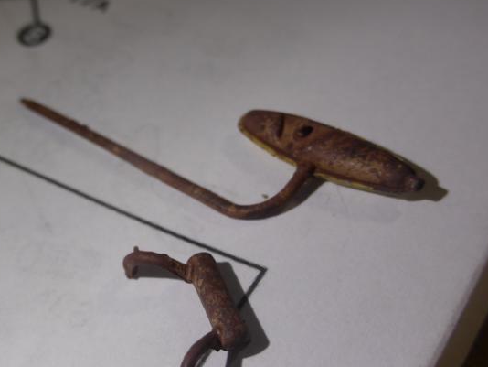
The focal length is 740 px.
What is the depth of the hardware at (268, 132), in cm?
10.4
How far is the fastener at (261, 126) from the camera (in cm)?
10.4
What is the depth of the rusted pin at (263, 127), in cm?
10.4
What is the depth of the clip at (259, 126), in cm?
10.4
